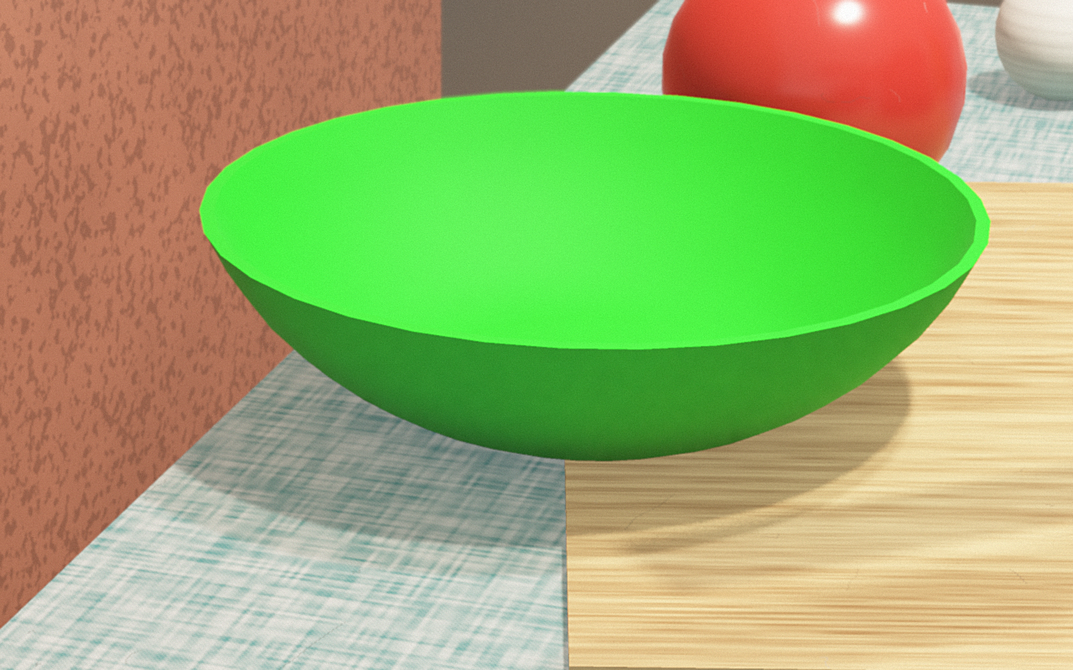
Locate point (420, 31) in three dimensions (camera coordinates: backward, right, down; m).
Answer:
(-1.003, -0.040, -0.105)

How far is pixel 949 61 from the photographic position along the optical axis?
71.3 centimetres

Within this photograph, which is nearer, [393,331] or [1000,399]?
[393,331]

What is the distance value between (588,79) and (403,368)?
1.060 ft

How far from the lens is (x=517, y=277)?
2.212 ft

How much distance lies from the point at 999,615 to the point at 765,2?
8.55 inches

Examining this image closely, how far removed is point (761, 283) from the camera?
665 millimetres

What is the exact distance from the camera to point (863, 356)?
1.862 feet

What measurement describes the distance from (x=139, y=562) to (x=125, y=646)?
0.04m

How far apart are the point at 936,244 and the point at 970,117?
0.706ft

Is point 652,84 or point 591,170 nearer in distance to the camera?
point 591,170

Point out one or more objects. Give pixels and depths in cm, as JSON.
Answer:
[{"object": "bowl", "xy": [594, 264], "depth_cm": 67.9}]

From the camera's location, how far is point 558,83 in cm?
233.3

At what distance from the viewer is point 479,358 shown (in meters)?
0.55

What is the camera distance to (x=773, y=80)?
699mm

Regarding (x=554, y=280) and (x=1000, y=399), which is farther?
(x=554, y=280)

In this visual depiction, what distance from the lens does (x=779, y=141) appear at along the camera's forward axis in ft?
2.23

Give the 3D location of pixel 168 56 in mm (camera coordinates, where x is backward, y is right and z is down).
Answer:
(-797, -101, -77)
